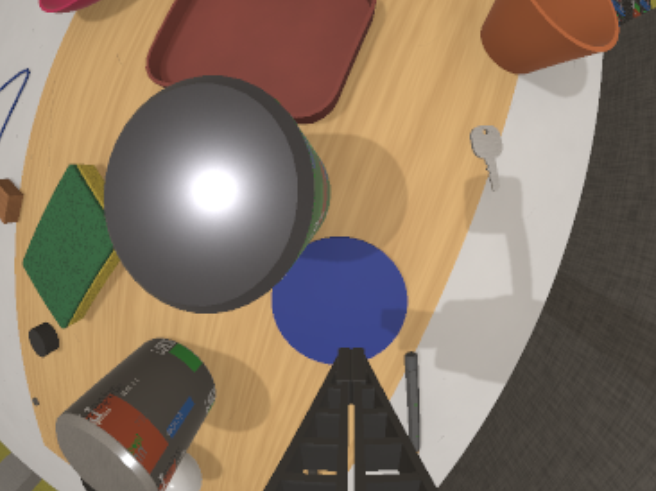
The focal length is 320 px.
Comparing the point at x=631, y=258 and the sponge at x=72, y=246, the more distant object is the point at x=631, y=258.
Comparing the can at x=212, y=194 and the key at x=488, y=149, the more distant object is the key.
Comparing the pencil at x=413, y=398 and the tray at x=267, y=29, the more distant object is the pencil.
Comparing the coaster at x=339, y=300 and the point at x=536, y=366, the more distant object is the point at x=536, y=366.
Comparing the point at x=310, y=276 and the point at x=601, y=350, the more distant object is the point at x=601, y=350.
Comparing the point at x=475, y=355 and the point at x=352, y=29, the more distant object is the point at x=475, y=355.
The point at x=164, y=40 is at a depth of 168 millimetres.
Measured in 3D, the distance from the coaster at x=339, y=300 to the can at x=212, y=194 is 129 millimetres.
